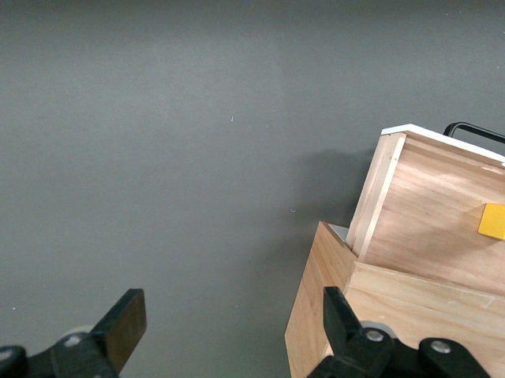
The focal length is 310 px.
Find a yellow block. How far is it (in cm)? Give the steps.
Position in the image: (491, 226)
Opposite edges: (491, 203), (491, 236)
Size in the image = 236 - 203 = 33 px
Physical size: about 5.0 cm
Depth = focal length * physical size / size in the image = 310 * 5.0 / 33 = 47.0 cm
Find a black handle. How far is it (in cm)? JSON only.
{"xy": [465, 126], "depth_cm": 41.5}
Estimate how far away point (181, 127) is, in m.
0.554
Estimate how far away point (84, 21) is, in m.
0.519
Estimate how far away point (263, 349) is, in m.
0.641
